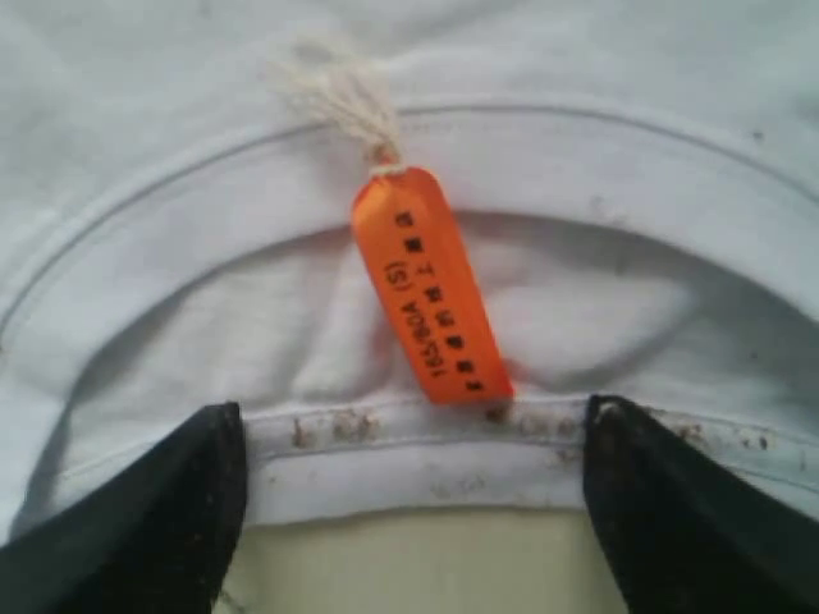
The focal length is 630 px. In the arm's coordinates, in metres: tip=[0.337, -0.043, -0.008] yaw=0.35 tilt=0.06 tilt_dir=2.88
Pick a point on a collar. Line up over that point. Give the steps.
Collar: pixel (424, 456)
Where the gripper would land: (417, 425)
Gap right in the picture ≈ 0.002 m
Gap up in the picture ≈ -0.007 m
Picture right, in the arm's axes = (cos(yaw), sin(yaw)) = (cos(0.35), sin(0.35)) = (0.939, 0.343)
Picture up, in the arm's axes = (-sin(yaw), cos(yaw)) = (-0.343, 0.939)
Move = gap right × picture right + gap up × picture up = 0.002 × (0.939, 0.343) + (-0.007) × (-0.343, 0.939) = (0.004, -0.006) m
Target = tip + move = (0.337, -0.043) + (0.004, -0.006) = (0.341, -0.049) m
Length of the move = √(0.004² + (-0.006)²) = 0.007 m
Lined up before the move (within 0.02 m)? 0.007 < 0.02, so yes
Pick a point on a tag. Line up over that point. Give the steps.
Tag: pixel (429, 288)
Where the gripper would land: (417, 425)
Gap right in the picture ≈ 0.002 m
Gap up in the picture ≈ 0.032 m
Picture right, in the arm's axes = (cos(yaw), sin(yaw)) = (cos(0.35), sin(0.35)) = (0.939, 0.343)
Picture up, in the arm's axes = (-sin(yaw), cos(yaw)) = (-0.343, 0.939)
Move = gap right × picture right + gap up × picture up = 0.002 × (0.939, 0.343) + 0.032 × (-0.343, 0.939) = (-0.009, 0.031) m
Target = tip + move = (0.337, -0.043) + (-0.009, 0.031) = (0.328, -0.012) m
Length of the move = √((-0.009)² + 0.031²) = 0.032 m
Lined up before the move (within 0.02 m)? 0.032 ≥ 0.02, so no
